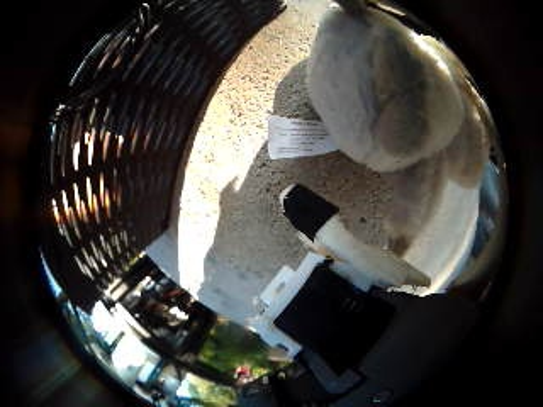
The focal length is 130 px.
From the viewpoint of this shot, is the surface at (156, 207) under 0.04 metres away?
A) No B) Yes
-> A)
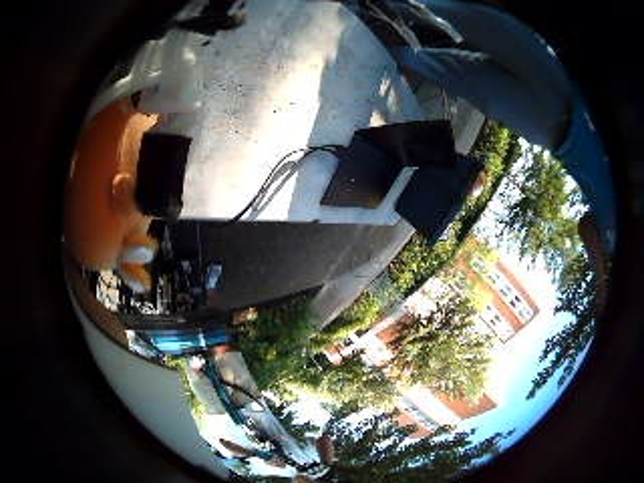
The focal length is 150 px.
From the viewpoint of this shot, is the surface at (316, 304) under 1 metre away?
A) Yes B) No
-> B)
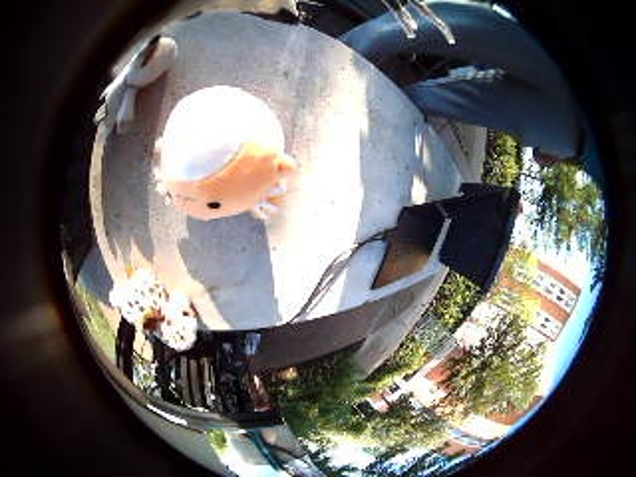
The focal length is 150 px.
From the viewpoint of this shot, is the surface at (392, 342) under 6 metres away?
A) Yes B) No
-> A)
